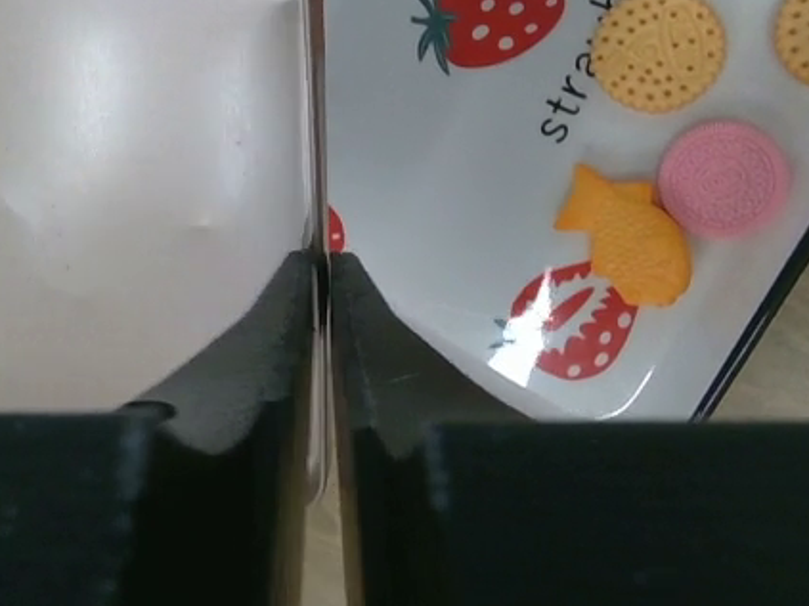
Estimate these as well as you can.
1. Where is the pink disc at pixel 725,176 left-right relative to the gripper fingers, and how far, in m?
About 0.154 meters to the right, I think.
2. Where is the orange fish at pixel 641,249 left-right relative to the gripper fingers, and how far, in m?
About 0.123 meters to the right, I think.
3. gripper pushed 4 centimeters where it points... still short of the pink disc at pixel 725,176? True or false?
True
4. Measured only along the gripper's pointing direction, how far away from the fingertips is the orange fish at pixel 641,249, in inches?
Around 3.6 inches to go.
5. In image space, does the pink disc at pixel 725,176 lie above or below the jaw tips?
The pink disc at pixel 725,176 appears above the jaw tips in the image.
